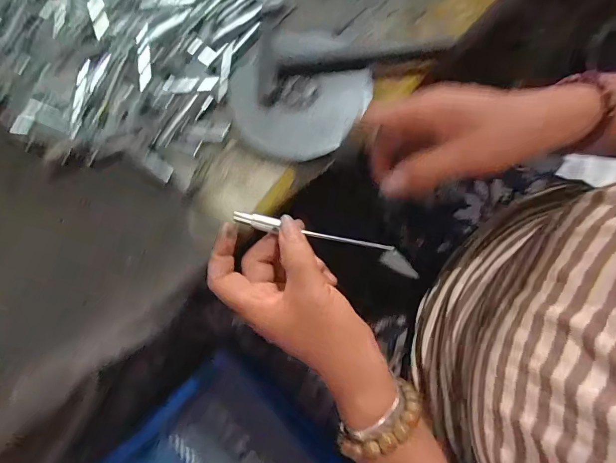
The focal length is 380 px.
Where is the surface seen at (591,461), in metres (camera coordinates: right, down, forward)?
(0.140, 0.114, 0.188)

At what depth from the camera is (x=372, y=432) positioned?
26.0 centimetres

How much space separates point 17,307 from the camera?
0.322 m

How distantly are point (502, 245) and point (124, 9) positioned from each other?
16.54 inches

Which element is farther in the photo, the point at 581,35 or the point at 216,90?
the point at 581,35

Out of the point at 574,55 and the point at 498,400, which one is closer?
the point at 498,400

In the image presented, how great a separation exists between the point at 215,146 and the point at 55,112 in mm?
147

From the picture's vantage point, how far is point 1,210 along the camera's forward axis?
34.4 centimetres

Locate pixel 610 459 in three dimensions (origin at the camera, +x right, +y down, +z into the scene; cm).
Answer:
(14.4, 10.8, 18.1)

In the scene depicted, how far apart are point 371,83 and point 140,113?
21.0 centimetres

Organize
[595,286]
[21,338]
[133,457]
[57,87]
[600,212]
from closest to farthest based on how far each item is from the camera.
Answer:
[595,286] < [600,212] < [21,338] < [57,87] < [133,457]

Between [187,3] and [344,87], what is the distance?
0.550 feet

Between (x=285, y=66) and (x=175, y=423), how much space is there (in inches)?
21.03

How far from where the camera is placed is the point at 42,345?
314mm

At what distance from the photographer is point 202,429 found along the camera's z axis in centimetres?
58.9

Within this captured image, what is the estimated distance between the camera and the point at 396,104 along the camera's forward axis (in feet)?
0.920

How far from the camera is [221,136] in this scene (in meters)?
0.343

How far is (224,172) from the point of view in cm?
33.5

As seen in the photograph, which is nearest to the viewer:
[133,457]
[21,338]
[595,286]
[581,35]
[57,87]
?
[595,286]

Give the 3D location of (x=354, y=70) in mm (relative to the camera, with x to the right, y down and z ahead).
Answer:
(42, -147, 347)

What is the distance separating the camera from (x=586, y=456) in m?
0.191

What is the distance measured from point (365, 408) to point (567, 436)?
0.366ft

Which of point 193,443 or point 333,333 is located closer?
point 333,333
